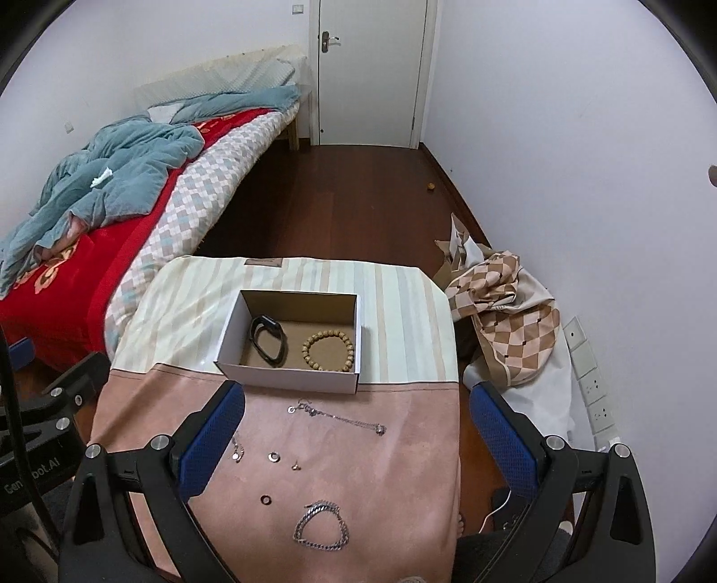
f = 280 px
### Say the depth of the white cardboard box at (x=287, y=375).
0.317 m

### Out of the tiny earring at (x=295, y=467) and the closed white door at (x=367, y=72), which is closer in?
The tiny earring

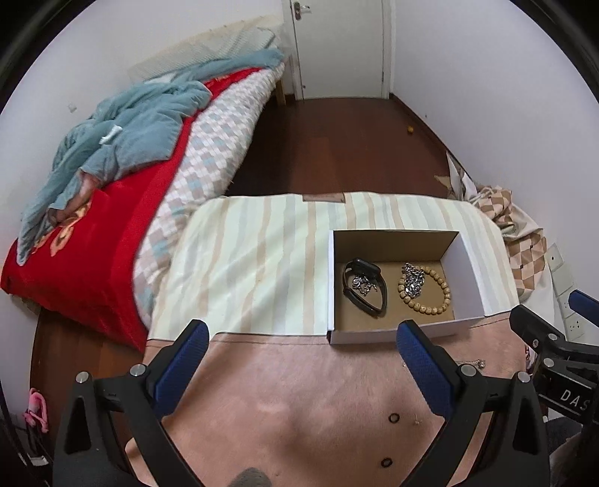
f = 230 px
### Say the depth of the striped cloth at (x=254, y=255).
0.336 m

### Out of the open cardboard box at (x=465, y=260) and the surface at (x=281, y=133), which is closer in?
The open cardboard box at (x=465, y=260)

